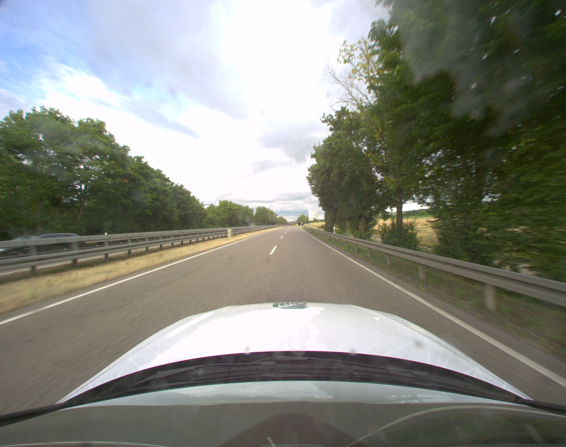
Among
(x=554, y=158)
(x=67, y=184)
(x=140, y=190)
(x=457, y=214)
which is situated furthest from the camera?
(x=140, y=190)

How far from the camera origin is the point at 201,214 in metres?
48.1

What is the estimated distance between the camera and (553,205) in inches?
175

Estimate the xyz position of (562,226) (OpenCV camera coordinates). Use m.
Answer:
(5.63, 0.09, 4.32)

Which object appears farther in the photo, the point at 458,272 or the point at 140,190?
the point at 140,190

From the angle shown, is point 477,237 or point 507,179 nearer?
point 507,179

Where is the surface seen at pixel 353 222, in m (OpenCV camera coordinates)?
(6.41, 0.06, 20.34)

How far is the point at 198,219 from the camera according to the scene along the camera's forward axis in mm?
46422

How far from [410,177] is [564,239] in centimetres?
782

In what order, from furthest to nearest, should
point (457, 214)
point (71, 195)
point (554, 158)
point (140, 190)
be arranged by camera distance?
point (140, 190), point (71, 195), point (457, 214), point (554, 158)

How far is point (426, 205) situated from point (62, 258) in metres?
13.7

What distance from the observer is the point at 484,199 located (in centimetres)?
628

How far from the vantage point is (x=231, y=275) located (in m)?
6.37

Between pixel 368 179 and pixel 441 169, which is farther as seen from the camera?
pixel 368 179

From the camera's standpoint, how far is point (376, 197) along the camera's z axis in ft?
52.1

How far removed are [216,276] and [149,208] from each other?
27595 mm

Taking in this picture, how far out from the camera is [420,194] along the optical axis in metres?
9.93

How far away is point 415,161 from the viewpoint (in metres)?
8.32

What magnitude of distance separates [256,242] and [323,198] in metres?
16.7

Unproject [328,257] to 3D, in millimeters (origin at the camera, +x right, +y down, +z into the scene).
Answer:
(1874, 1549, 9545)

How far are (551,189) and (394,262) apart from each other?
5.01 metres

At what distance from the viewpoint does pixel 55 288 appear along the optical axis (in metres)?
4.94

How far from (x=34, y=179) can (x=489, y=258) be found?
29.7 meters
